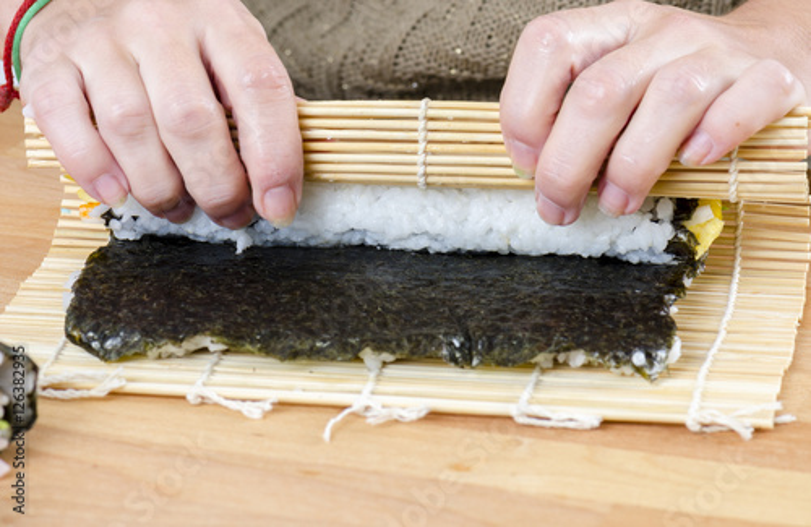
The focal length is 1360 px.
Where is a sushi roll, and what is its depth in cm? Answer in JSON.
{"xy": [401, 282], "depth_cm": 42.5}
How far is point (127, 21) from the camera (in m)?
0.433
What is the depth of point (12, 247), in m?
0.491
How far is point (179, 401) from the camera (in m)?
0.391
